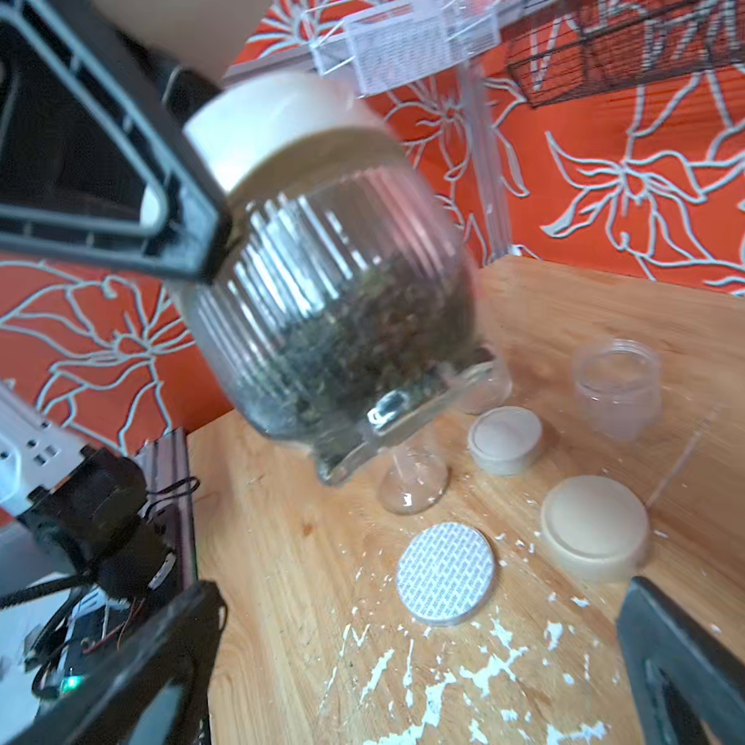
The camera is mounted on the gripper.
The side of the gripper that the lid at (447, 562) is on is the right.
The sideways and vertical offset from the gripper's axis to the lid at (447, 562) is 0.021 meters right and 0.213 meters down.
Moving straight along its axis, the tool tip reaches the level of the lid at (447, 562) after 0.185 meters.
